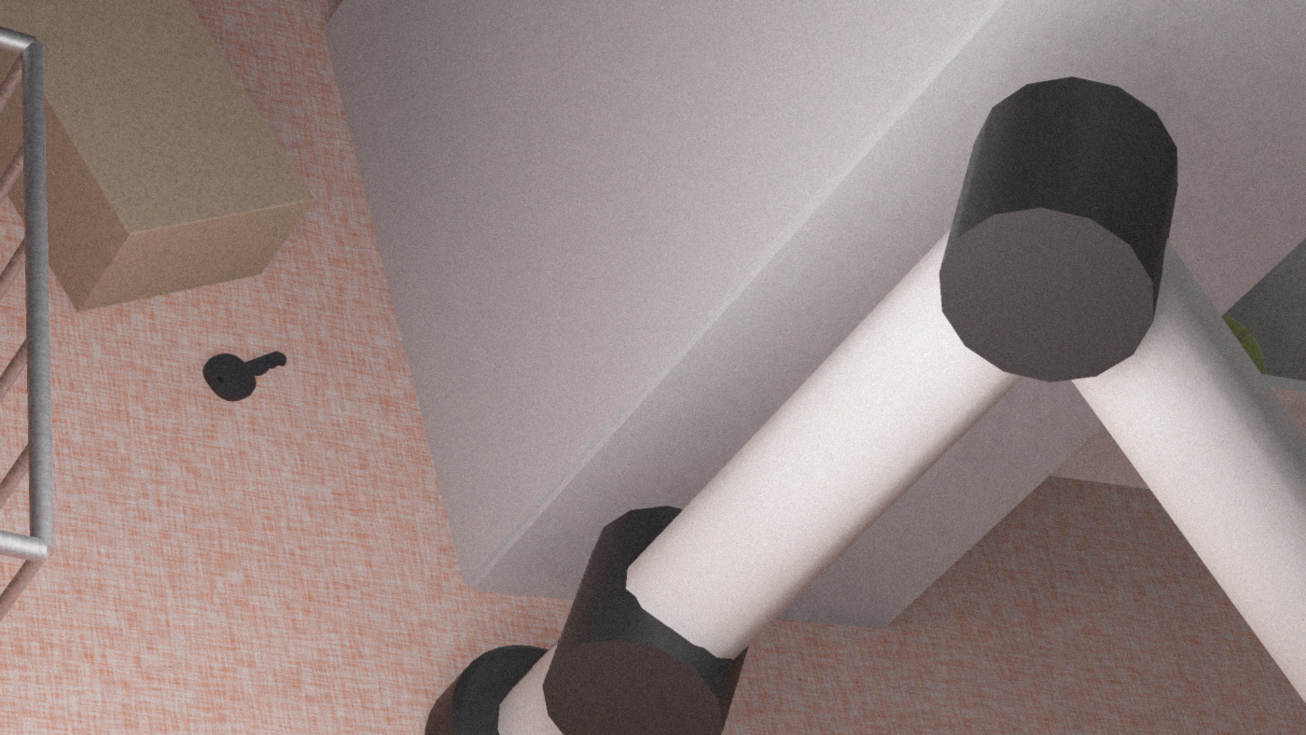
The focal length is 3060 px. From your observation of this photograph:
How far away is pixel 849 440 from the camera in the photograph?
1.254 m

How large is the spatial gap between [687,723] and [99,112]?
42.6 cm

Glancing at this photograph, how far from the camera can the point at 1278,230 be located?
1.443m

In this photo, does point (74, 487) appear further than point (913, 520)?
No

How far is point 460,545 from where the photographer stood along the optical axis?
1.539 meters

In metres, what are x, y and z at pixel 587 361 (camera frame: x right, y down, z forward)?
(-0.031, -0.003, 1.463)

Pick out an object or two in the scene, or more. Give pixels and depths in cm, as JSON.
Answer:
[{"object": "key", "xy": [238, 374], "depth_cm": 152.9}]

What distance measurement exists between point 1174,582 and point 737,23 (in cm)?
60.3

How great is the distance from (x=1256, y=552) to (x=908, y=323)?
166 millimetres

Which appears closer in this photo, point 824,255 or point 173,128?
point 824,255

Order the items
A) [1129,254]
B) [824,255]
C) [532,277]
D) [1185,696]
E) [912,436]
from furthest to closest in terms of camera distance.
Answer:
[1185,696]
[532,277]
[824,255]
[912,436]
[1129,254]

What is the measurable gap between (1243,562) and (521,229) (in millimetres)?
451

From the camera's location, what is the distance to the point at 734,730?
157.1cm

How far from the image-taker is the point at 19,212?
4.979 feet

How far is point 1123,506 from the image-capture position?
1.864m

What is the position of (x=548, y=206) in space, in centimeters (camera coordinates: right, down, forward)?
(-5.1, -7.9, 150.8)

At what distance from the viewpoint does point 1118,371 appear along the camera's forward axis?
1.192 m

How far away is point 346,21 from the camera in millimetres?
1708
